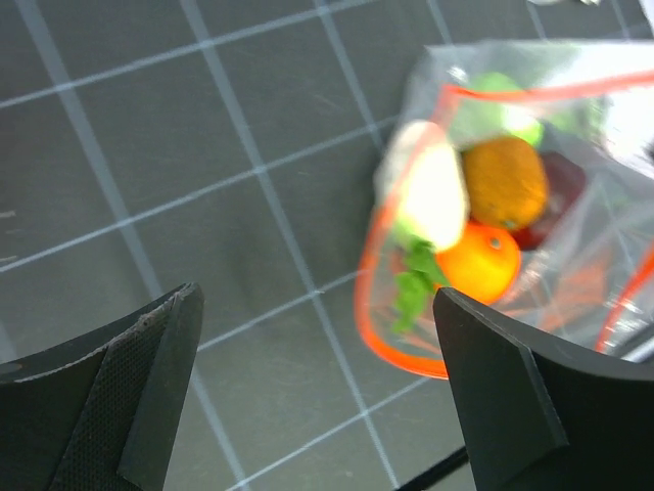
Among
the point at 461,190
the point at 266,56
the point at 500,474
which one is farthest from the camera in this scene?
the point at 266,56

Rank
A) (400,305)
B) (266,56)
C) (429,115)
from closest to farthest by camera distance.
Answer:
(400,305), (266,56), (429,115)

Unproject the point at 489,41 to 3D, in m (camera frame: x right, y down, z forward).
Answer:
(0.154, -0.195, 0.377)

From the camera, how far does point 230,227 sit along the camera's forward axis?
31.2 centimetres

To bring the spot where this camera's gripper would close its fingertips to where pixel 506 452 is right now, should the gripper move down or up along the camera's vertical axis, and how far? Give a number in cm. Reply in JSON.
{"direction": "down", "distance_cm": 3.0}

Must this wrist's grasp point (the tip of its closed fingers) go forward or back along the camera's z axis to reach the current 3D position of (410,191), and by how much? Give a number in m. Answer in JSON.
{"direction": "forward", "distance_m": 0.118}

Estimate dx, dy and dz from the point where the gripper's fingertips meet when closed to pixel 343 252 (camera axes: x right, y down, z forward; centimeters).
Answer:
(1.6, -1.5, 18.4)

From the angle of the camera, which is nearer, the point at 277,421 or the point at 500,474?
the point at 500,474

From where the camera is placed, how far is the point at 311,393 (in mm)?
320

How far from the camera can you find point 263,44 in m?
0.326

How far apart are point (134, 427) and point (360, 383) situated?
0.256 metres

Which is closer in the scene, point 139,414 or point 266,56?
point 139,414

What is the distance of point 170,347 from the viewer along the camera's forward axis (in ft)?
0.386

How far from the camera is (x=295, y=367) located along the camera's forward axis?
1.045 feet

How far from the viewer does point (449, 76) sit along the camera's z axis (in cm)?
36.5

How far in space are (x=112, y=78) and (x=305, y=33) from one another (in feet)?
0.512

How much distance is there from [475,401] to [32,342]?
298 millimetres

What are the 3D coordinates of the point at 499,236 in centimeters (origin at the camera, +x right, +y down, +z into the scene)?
(12.9, -0.8, 30.2)

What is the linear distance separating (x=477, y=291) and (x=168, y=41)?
302mm

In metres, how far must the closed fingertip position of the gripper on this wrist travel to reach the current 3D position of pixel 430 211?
0.137

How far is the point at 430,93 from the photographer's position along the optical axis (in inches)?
14.17

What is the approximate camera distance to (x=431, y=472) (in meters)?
0.341

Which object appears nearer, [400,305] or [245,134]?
[400,305]

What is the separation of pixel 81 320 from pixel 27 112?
0.504 feet

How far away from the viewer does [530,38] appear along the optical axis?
1.275ft

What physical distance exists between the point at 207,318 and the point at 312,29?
253 mm

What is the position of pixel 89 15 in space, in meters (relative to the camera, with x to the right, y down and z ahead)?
(-0.178, -0.173, 0.296)
